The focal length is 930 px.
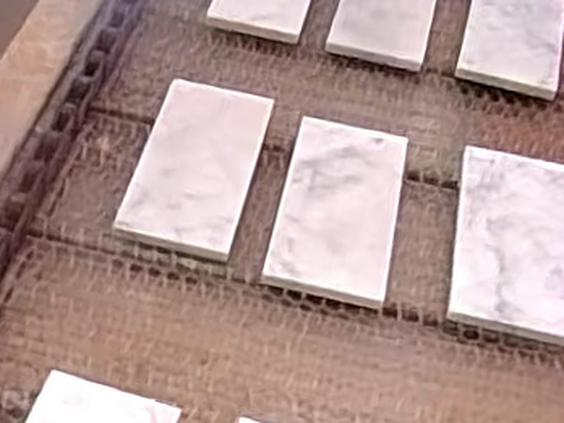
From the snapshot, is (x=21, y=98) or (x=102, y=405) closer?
(x=102, y=405)

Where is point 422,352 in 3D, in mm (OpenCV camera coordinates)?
(88, 89, 595)

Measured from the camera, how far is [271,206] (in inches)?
25.85

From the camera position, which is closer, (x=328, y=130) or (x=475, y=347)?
(x=475, y=347)

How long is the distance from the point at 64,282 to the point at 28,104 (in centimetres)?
16.5

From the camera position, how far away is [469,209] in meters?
0.67

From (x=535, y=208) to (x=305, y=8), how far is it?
26.4 centimetres

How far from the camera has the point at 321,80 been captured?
76.6cm

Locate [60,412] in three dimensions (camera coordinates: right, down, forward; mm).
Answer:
(-123, 111, 504)

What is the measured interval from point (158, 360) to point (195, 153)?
0.534ft

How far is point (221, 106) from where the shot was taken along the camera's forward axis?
69.1 centimetres

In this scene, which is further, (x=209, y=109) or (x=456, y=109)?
(x=456, y=109)

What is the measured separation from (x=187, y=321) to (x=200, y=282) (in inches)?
1.19

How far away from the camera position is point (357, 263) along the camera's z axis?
60.4 centimetres

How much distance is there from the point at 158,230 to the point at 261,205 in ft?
0.28

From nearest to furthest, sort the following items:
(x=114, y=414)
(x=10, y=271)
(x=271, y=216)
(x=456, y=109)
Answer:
(x=114, y=414) → (x=10, y=271) → (x=271, y=216) → (x=456, y=109)

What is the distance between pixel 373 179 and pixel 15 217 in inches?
9.82

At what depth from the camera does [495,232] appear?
65.2cm

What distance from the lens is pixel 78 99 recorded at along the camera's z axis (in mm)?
694

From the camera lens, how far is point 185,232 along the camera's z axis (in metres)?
0.61

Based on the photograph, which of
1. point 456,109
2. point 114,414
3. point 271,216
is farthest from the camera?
point 456,109

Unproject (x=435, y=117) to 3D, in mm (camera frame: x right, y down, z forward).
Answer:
(119, -73, 752)

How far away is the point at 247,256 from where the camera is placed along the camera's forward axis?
619mm
